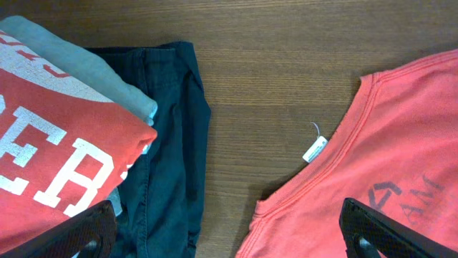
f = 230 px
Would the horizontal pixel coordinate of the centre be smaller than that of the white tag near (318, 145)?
yes
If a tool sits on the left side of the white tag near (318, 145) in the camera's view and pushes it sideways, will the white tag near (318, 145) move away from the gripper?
yes
